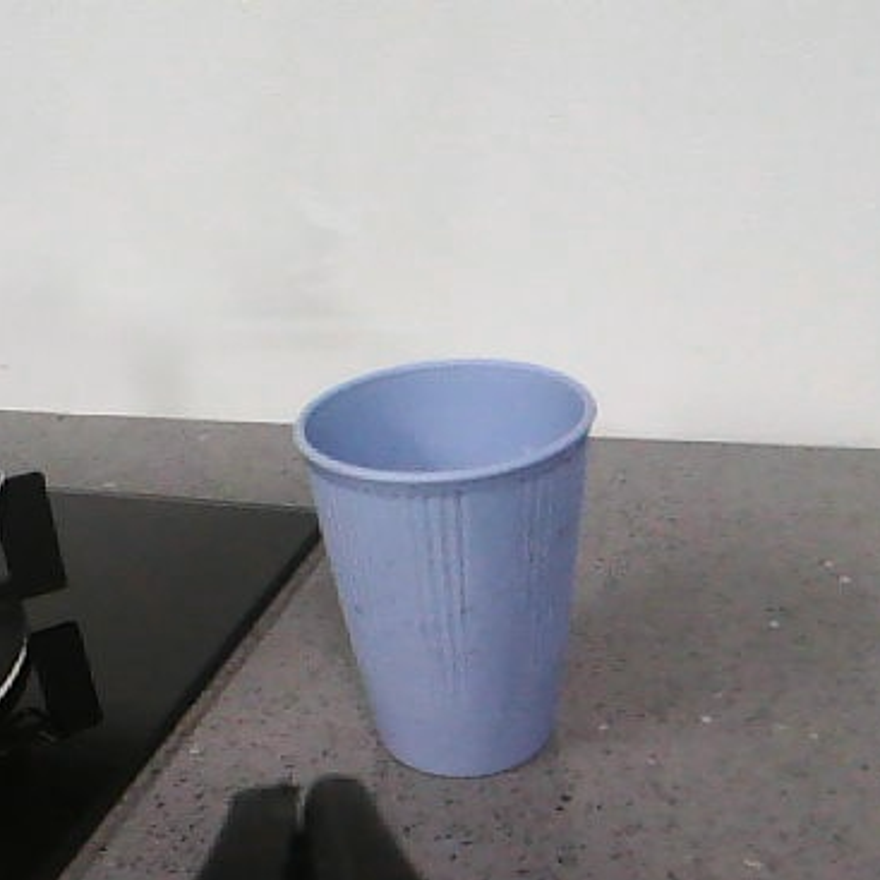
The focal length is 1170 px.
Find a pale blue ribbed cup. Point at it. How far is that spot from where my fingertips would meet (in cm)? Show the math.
Where the fingertips would meet: pixel (315, 869), depth ~ 11.7 cm
Pale blue ribbed cup: pixel (447, 564), depth ~ 29.8 cm
Ahead = object depth - fingertip depth = 29.8 - 11.7 = 18.1 cm
Right of the fingertips ~ 3.5 cm
Down from the fingertips ~ -2.8 cm
Distance = sqrt(ahead**2 + right**2 + down**2) = sqrt(18.1**2 + 3.5**2 + (-2.8)**2) = 18.6 cm
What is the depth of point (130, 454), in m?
0.60
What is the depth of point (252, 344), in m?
0.61
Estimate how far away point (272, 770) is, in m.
0.36
